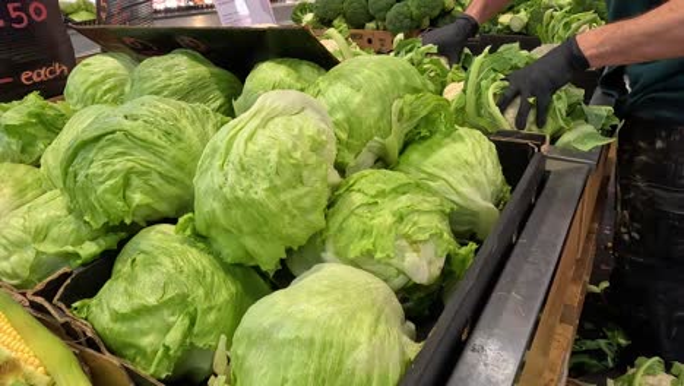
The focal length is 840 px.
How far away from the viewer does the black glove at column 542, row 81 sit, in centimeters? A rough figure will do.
The camera is 126 centimeters from the black glove at column 542, row 81.

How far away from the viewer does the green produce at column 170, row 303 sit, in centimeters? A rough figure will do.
The camera is 82 centimeters from the green produce at column 170, row 303.

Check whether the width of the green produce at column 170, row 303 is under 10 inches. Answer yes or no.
Yes

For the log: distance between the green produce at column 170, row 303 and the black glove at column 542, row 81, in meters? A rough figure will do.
The distance is about 0.69 meters.

